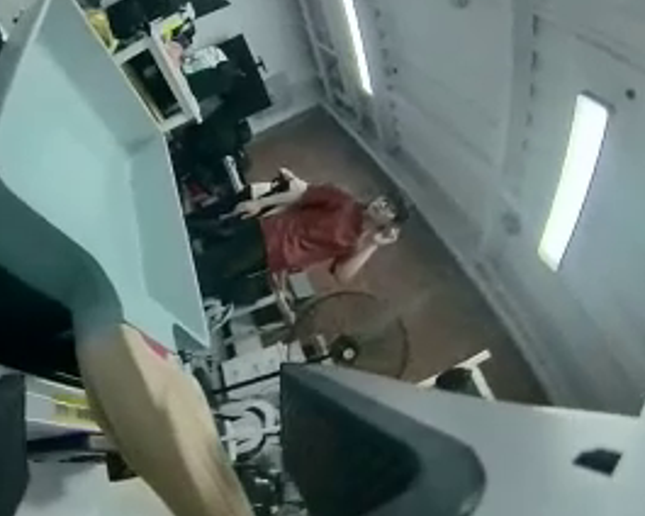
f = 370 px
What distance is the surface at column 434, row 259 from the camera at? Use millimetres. 3887 millimetres
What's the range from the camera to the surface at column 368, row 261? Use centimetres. 395.0 centimetres
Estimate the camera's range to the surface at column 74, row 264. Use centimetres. 10.0 centimetres
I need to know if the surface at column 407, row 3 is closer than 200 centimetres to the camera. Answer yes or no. No
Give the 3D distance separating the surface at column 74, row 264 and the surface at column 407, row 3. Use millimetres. 3697 millimetres
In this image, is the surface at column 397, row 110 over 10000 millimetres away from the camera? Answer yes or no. No
